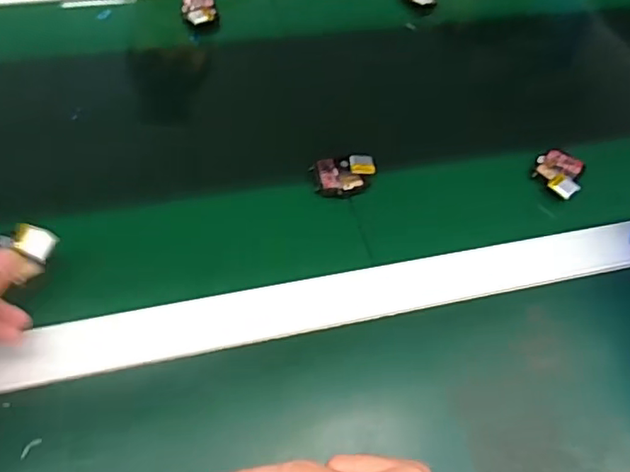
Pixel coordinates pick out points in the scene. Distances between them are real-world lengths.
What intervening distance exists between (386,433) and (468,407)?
5.8 cm

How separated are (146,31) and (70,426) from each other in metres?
0.454

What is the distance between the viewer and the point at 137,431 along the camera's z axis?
337 millimetres

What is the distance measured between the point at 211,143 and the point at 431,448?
28.85 inches

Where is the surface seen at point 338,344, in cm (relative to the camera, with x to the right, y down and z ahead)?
(1.6, 7.7, 39.8)

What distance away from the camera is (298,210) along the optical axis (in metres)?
0.472

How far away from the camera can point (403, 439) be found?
0.365 metres

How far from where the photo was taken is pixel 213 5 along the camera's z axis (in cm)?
60.6

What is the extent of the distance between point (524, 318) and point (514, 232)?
0.324 ft

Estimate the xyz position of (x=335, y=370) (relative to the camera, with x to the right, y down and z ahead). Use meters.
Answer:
(0.013, 0.092, 0.389)

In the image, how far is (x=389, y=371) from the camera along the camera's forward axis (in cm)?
39.0

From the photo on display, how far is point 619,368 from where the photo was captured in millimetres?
408

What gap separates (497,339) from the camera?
40.1 cm

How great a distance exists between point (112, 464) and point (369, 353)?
6.98 inches

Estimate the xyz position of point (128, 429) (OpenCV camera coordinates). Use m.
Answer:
(-0.112, 0.116, 0.336)

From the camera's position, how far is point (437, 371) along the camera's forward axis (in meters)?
0.387

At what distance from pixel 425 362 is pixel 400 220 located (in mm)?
132
